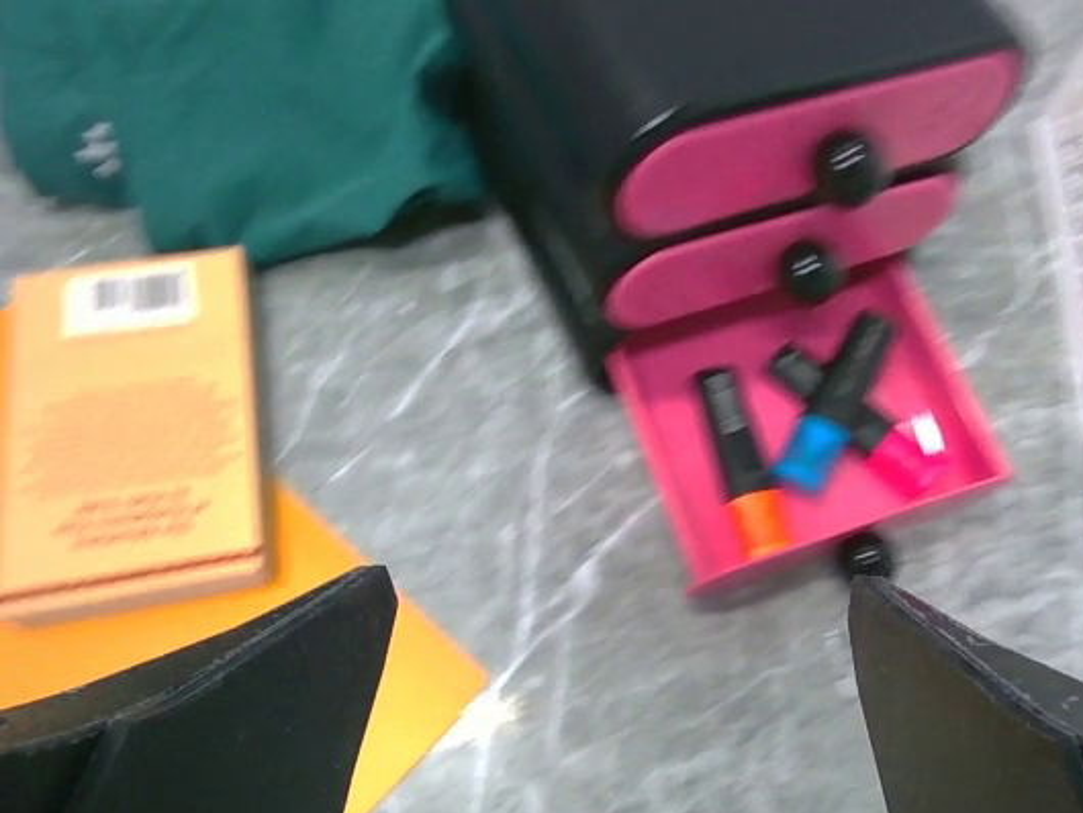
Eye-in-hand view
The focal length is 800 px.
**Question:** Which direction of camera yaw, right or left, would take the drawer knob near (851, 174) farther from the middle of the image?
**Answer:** Left.

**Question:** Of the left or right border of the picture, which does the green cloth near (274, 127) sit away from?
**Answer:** Right.

